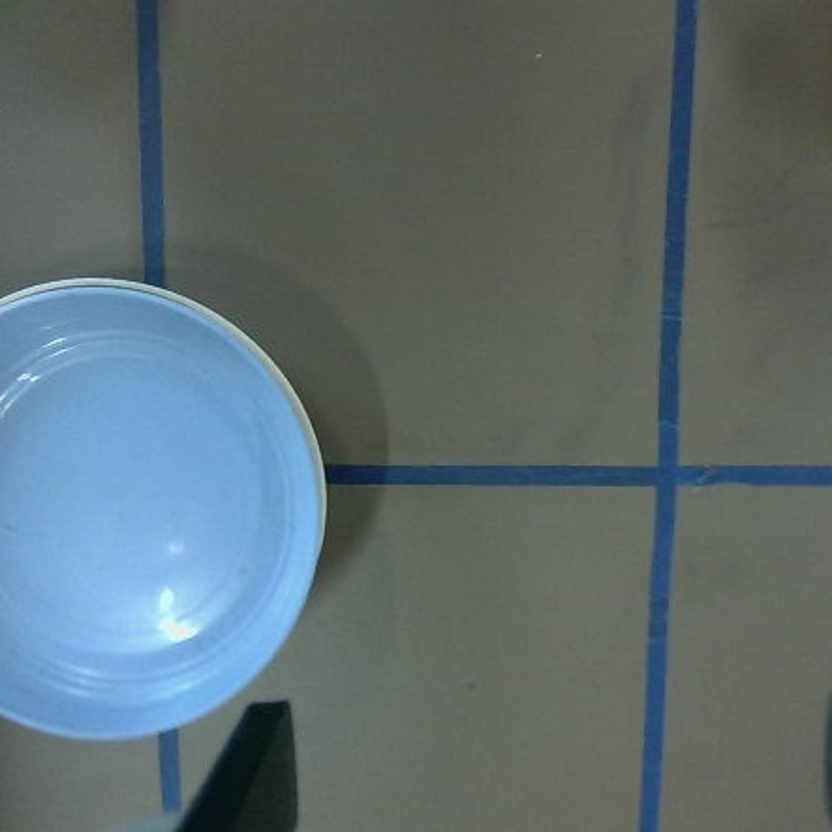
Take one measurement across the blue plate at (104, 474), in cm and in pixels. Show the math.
Physical size ~ 21.0 cm
Edge pixels: (105, 280), (105, 737)
Size in the image = 737 - 280 = 457 px
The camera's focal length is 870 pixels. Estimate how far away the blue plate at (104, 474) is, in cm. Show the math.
Depth = focal length * physical size / size in the image = 870 * 21.0 / 457 = 40.0 cm
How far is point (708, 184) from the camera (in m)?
0.41
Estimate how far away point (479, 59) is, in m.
0.40
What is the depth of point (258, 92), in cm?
39.8
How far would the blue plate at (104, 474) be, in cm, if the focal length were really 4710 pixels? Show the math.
Depth = focal length * physical size / size in the image = 4710 * 21.0 / 457 = 216.4 cm
